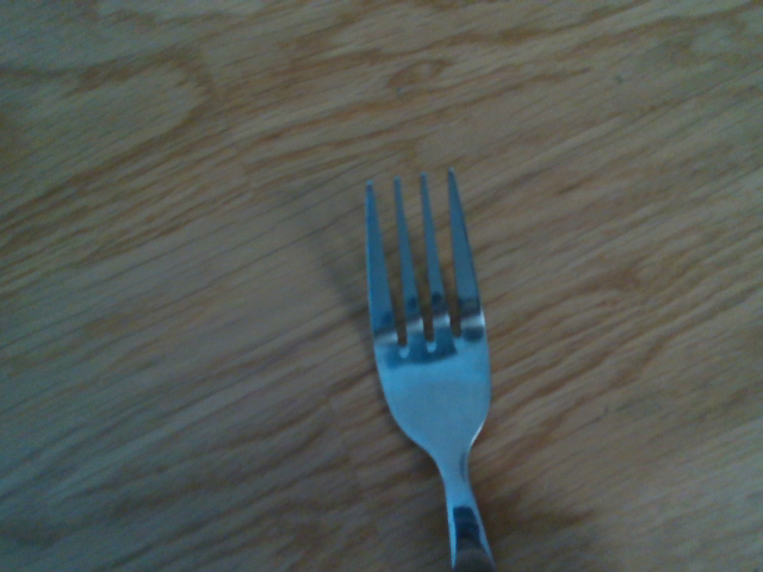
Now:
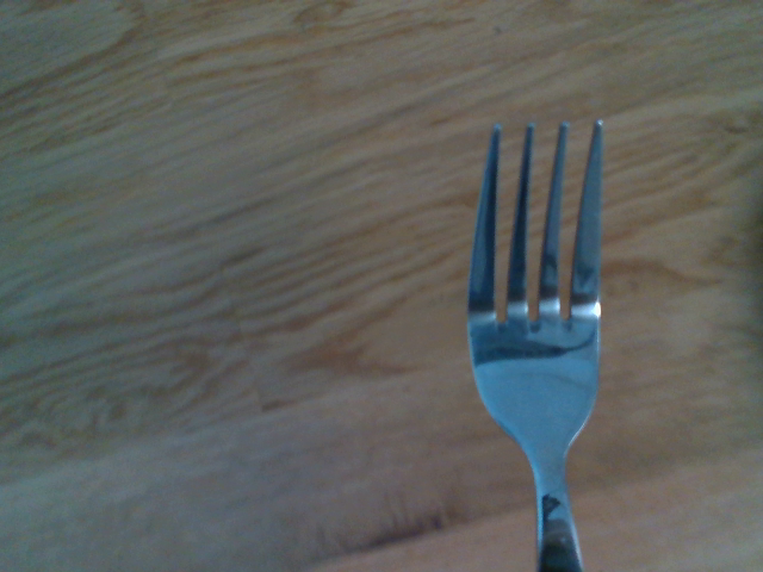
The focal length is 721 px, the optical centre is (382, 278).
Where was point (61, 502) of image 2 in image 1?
out of view
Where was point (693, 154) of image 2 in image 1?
out of view
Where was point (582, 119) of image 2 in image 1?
[731, 174]
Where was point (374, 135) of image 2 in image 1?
[495, 208]
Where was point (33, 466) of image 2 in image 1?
out of view
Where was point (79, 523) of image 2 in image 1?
out of view
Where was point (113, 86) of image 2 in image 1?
[179, 177]
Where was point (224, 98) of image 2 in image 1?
[314, 180]
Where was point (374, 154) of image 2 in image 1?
[498, 230]
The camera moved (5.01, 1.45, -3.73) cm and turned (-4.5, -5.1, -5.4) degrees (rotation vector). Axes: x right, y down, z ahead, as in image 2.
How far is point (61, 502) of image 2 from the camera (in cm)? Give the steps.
Match in image 1: out of view, so can't triangulate
Estimated depth ≈ 21.7 cm
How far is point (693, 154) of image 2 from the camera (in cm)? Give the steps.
Match in image 1: out of view, so can't triangulate
Estimated depth ≈ 21.6 cm
